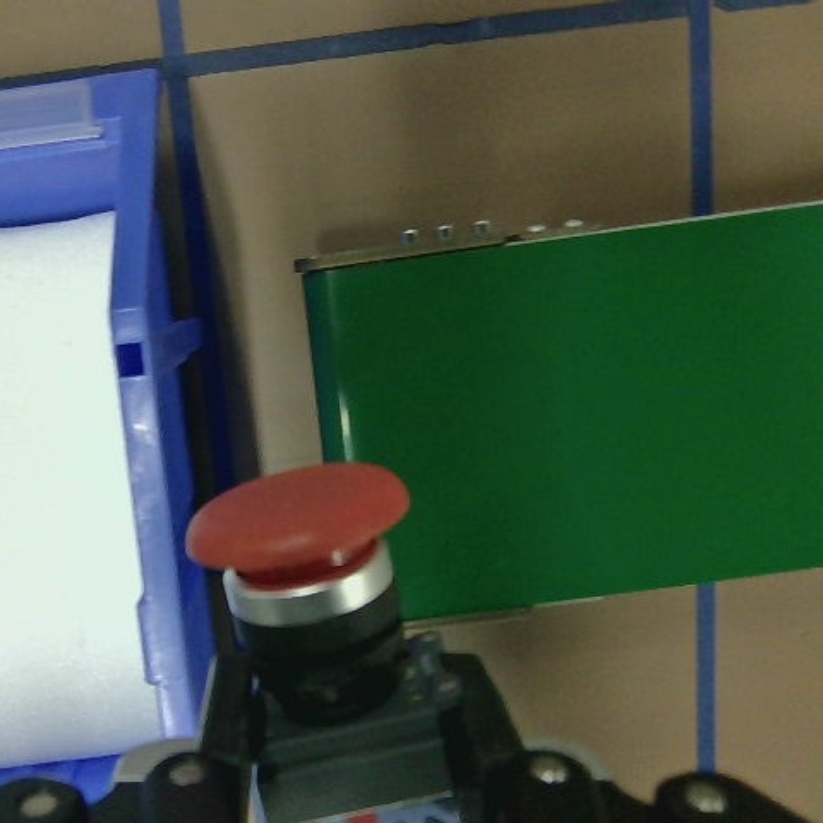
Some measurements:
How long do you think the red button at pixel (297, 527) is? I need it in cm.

4.0 cm

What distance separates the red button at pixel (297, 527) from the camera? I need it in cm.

13.0 cm

